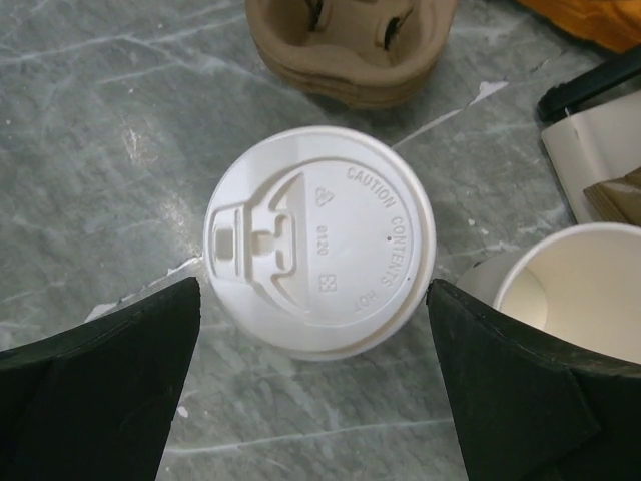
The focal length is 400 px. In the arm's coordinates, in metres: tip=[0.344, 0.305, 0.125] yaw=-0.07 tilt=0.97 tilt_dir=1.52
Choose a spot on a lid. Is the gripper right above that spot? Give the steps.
Lid: pixel (346, 246)
Going straight down, the gripper lands at: (313, 287)
Offset right in the image ≈ 0.012 m
Offset up in the image ≈ 0.015 m
Image right, in the arm's axes = (cos(yaw), sin(yaw)) = (cos(-0.07), sin(-0.07)) = (0.998, -0.070)
Image up, in the arm's axes = (-sin(yaw), cos(yaw)) = (0.070, 0.998)
Move = offset right × image right + offset up × image up = 0.012 × (0.998, -0.070) + 0.015 × (0.070, 0.998) = (0.013, 0.014) m
Goal = tip + move = (0.344, 0.305) + (0.013, 0.014) = (0.357, 0.319) m
Length of the move = √(0.013² + 0.014²) = 0.019 m
Lined up (within 0.02 m)? 0.019 < 0.02, so yes
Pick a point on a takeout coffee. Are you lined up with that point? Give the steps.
Takeout coffee: pixel (321, 241)
Going straight down, the gripper lands at: (313, 287)
Offset right in the image ≈ 0.003 m
Offset up in the image ≈ 0.016 m
Image right, in the arm's axes = (cos(yaw), sin(yaw)) = (cos(-0.07), sin(-0.07)) = (0.998, -0.070)
Image up, in the arm's axes = (-sin(yaw), cos(yaw)) = (0.070, 0.998)
Move = offset right × image right + offset up × image up = 0.003 × (0.998, -0.070) + 0.016 × (0.070, 0.998) = (0.004, 0.016) m
Goal = tip + move = (0.344, 0.305) + (0.004, 0.016) = (0.348, 0.321) m
Length of the move = √(0.004² + 0.016²) = 0.016 m
Lined up (within 0.02 m)? 0.016 < 0.02, so yes
